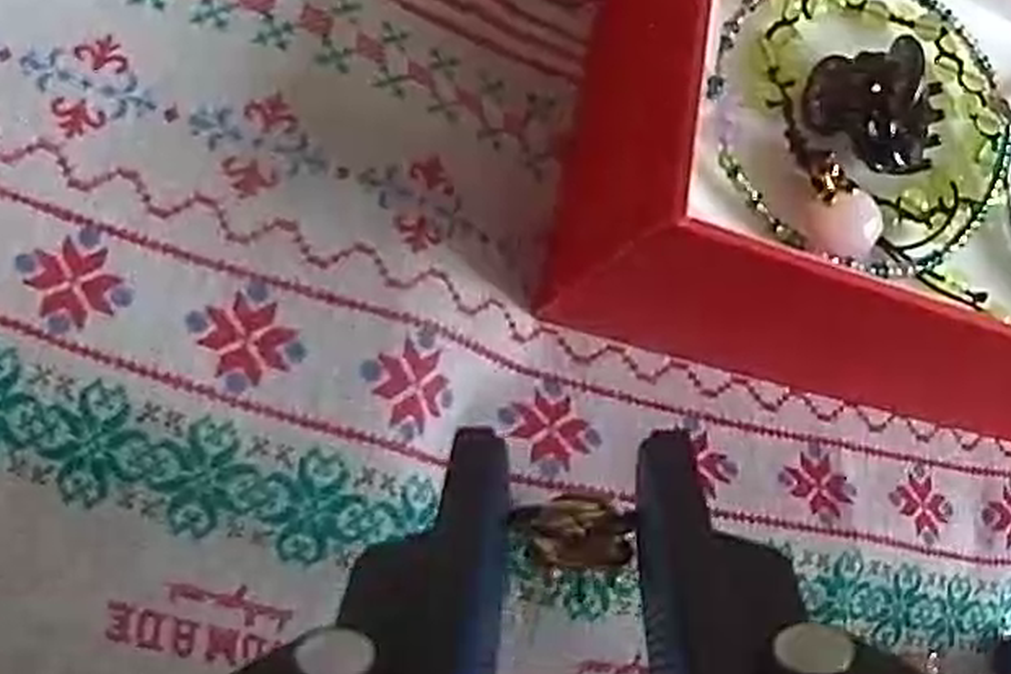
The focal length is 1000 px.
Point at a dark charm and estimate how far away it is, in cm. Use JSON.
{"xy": [866, 101], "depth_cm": 16.7}
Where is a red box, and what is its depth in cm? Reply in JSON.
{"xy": [640, 271], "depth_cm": 15.2}
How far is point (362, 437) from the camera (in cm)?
15.1
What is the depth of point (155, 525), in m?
0.135
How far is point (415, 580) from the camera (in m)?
0.090
